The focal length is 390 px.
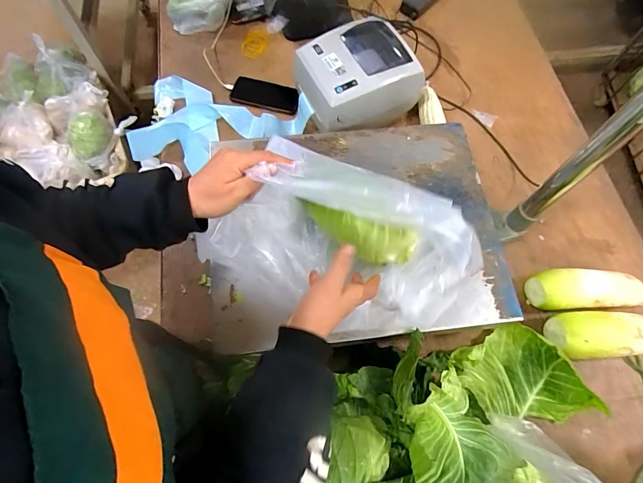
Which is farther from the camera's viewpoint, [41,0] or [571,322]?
[41,0]

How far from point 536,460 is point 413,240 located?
33.9 cm

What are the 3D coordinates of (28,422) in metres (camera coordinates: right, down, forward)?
(-0.164, 0.101, 0.216)

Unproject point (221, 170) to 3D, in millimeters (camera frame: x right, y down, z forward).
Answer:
(-122, -87, 471)

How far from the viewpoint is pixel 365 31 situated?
80.7 centimetres

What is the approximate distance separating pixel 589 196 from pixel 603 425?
0.46 meters

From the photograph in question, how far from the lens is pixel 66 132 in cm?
131.6

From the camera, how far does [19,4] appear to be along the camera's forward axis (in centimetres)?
130.6

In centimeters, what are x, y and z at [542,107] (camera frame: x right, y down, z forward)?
(52.6, -31.8, 91.6)

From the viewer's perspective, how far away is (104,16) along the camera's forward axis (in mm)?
1860

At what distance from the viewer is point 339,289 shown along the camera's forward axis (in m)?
0.46

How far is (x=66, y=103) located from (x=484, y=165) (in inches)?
53.33

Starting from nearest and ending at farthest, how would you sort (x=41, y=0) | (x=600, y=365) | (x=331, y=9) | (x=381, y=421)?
1. (x=381, y=421)
2. (x=600, y=365)
3. (x=331, y=9)
4. (x=41, y=0)

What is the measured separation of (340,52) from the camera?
776 mm

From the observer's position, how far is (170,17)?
0.97 m

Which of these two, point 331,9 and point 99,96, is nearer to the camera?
point 331,9

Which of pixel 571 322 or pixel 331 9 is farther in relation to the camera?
pixel 331 9

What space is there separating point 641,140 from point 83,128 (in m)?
2.13

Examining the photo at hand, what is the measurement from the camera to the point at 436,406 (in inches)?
21.81

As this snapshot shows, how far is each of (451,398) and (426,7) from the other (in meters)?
1.00

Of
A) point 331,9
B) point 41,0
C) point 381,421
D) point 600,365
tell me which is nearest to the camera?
point 381,421

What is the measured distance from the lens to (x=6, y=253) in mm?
283

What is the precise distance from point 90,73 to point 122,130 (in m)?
0.30
